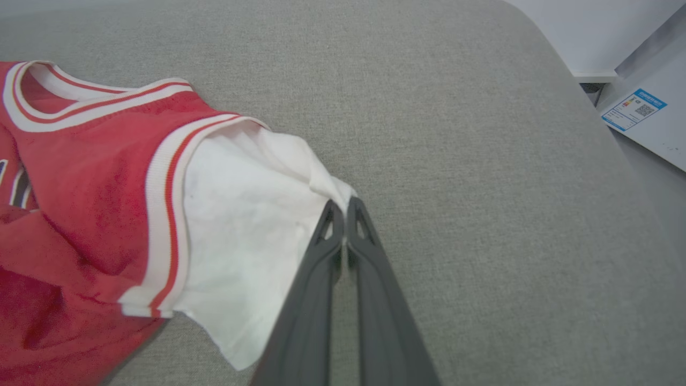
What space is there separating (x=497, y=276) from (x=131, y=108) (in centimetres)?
26.8

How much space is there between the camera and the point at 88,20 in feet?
0.87

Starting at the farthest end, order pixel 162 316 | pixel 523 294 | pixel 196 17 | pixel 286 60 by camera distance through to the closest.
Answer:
pixel 196 17, pixel 286 60, pixel 523 294, pixel 162 316

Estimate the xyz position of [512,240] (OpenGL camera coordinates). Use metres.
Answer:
(0.114, -0.035, -0.174)

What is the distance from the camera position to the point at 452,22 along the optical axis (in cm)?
28.3

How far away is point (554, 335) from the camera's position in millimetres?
153

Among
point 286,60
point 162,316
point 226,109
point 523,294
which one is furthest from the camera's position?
point 286,60

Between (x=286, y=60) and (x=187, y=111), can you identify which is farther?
(x=286, y=60)

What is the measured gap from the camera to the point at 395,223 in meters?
0.17

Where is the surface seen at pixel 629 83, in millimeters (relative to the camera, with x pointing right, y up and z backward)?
(703, 259, -598)

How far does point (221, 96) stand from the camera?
0.21 m

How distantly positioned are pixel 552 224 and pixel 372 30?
0.772ft

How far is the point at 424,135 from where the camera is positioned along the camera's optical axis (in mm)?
205

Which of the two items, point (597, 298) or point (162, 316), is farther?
point (597, 298)

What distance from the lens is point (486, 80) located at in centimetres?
24.0

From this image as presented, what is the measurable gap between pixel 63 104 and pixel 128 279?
17.1cm

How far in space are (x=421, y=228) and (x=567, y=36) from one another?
0.70m

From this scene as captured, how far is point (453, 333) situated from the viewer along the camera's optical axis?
15.1 cm

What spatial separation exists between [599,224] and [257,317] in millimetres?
240

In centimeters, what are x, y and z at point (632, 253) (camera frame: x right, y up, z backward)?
(21.0, -4.6, -17.7)

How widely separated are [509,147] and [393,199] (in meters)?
0.11

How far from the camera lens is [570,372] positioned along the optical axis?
14.6 cm

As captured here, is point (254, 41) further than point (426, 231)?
Yes
